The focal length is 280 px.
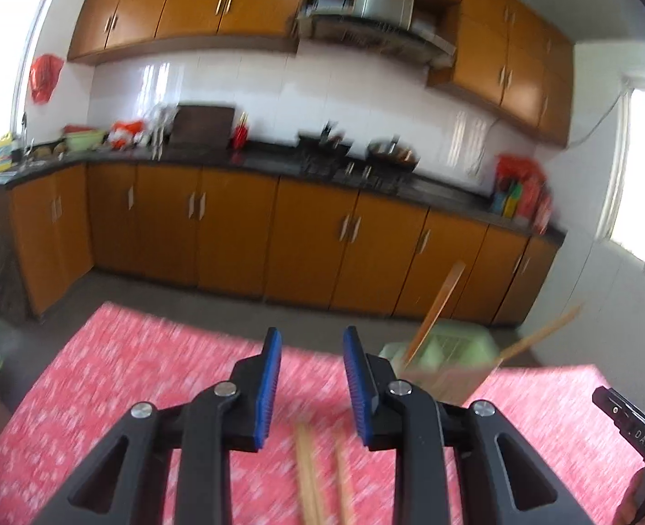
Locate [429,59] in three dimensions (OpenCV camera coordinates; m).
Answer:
(0.652, -1.209, 1.267)

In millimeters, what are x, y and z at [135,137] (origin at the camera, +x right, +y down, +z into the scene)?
(-1250, -858, 1454)

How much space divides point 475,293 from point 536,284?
1.884ft

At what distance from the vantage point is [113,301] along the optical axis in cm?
121.7

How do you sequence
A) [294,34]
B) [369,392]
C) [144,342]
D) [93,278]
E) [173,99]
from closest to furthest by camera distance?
[369,392] < [144,342] < [294,34] < [93,278] < [173,99]

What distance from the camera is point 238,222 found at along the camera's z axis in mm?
1314

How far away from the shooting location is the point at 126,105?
1.439 m

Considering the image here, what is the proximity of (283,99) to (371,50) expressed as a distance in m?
0.659

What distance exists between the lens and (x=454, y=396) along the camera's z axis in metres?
0.270

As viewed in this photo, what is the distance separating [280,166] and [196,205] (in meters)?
0.453

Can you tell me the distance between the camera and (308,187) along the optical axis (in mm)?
1259

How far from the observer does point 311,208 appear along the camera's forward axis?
1.303 m

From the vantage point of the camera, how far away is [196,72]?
141.9cm

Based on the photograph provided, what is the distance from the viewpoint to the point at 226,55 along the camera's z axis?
1392 mm

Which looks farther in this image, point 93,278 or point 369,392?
point 93,278

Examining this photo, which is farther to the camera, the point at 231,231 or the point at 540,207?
the point at 540,207

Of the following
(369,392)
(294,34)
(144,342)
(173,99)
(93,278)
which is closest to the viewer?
(369,392)

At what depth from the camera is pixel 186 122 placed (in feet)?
4.915

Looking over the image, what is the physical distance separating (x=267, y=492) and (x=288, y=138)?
5.869 ft

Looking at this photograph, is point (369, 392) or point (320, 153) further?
point (320, 153)

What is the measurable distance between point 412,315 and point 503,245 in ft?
2.357

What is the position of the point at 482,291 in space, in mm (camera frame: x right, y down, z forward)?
(1026, 181, 1581)

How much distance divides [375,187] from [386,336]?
2.645 ft
